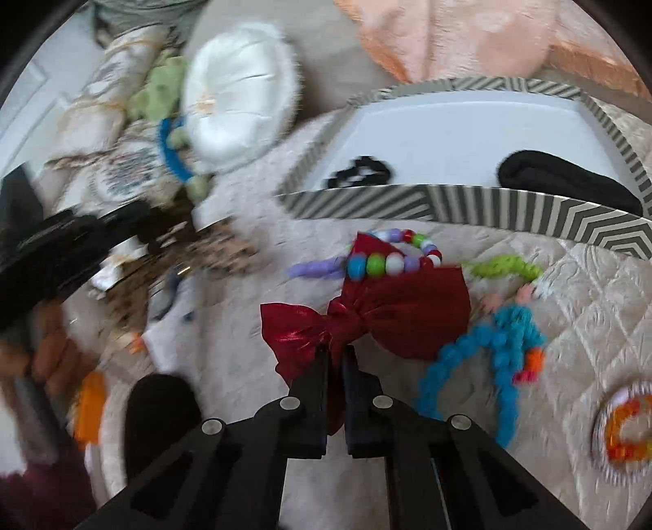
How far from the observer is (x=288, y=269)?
21.3cm

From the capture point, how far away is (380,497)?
91 mm

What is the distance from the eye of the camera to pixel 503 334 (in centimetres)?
9.2

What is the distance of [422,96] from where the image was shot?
0.787 feet

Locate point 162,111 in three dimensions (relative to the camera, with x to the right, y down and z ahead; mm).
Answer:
(-509, -546, 496)

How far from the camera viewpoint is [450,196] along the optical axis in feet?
0.42

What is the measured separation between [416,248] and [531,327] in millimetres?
85

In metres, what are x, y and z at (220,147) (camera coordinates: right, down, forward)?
(-0.235, -0.308, 0.447)

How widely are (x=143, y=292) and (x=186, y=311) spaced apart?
14.1 centimetres

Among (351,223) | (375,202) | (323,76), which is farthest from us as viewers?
(323,76)

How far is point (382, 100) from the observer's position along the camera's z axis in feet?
0.90

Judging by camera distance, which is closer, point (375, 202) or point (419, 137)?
point (375, 202)

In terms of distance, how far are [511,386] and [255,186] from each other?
0.41 m

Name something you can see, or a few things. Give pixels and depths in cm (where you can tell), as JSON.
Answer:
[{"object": "orange bead ring", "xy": [628, 432]}, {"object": "multicoloured bead bracelet", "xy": [391, 261]}, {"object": "shiny red bow", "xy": [367, 318], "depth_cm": 10.9}, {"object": "tray", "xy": [448, 204], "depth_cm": 13.5}, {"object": "blue bead necklace", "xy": [481, 359]}]

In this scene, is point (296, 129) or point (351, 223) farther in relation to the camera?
point (296, 129)

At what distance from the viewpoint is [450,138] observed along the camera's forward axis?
0.627 ft

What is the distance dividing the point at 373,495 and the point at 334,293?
0.427 ft

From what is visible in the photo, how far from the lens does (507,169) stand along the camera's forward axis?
0.10m
